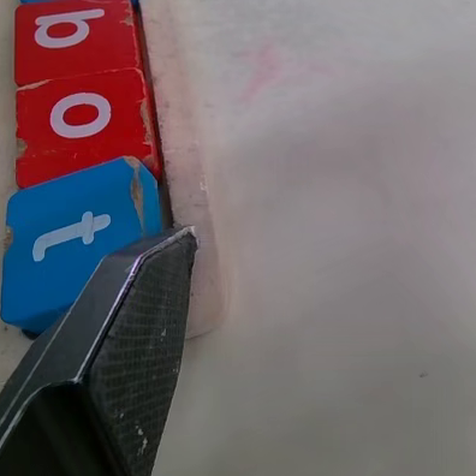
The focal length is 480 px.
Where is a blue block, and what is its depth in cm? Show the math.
Position in the image: (69, 220)
Opposite edges: (2, 286), (142, 165)
Span in the image = √((142 − 2)² + (286 − 165)²) = 185 px
Real span ≈ 3.6 cm
Distance = focal length × real span ÷ span in the image = 480 × 3.6 ÷ 185 = 9.3 cm
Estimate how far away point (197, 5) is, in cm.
15.4
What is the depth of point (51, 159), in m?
0.106
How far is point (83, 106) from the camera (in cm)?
11.3
